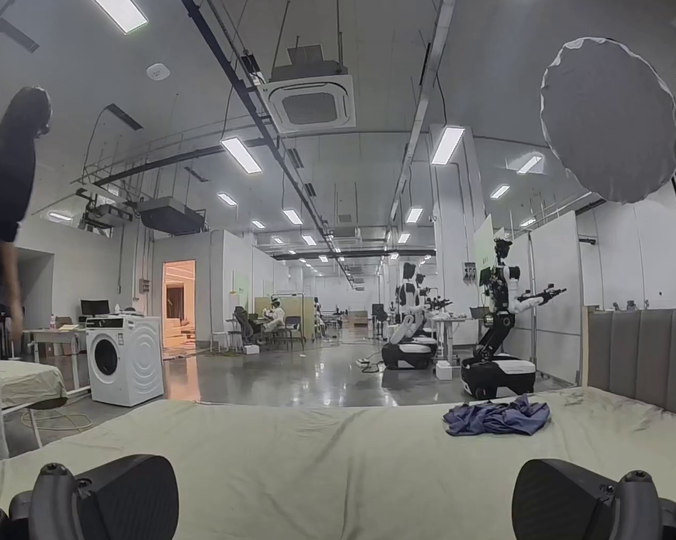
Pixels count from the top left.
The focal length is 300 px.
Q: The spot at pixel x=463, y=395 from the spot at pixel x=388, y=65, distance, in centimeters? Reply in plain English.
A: The spot at pixel x=388, y=65 lies at a distance from the spot at pixel x=463, y=395 of about 549.3 cm.
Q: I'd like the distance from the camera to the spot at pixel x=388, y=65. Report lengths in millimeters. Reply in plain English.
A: In camera coordinates, the spot at pixel x=388, y=65 has a depth of 4745 mm.
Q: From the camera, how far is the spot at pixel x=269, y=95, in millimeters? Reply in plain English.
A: The spot at pixel x=269, y=95 sits 3110 mm from the camera.
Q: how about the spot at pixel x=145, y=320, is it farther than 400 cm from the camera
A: No
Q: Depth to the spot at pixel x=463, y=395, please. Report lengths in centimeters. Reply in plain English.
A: The depth of the spot at pixel x=463, y=395 is 261.8 cm.
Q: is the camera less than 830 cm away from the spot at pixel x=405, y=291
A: Yes
